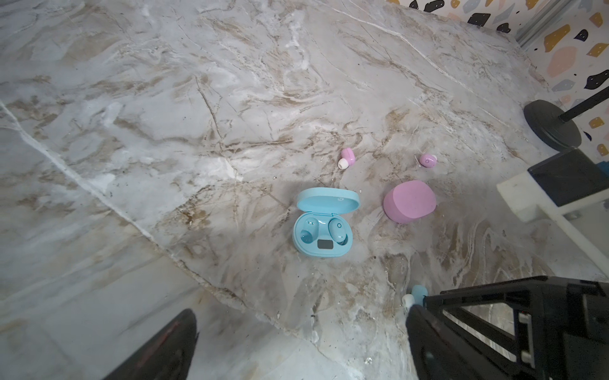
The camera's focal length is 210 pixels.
Turn this picture through a full turn: is the closed pink case at (x=409, y=202) then on the right or left of it? right
To push the closed pink case at (x=409, y=202) off the farther of the photo's left and right edges, which side of it do I poke, right or left? right
